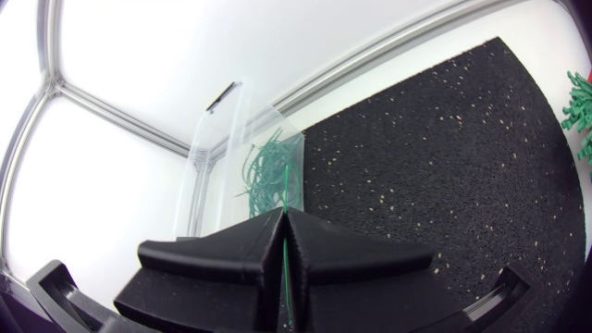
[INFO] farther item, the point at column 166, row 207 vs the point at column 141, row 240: The point at column 166, row 207.
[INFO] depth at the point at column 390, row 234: 9.6 inches.
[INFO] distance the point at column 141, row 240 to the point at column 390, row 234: 27.9 inches.
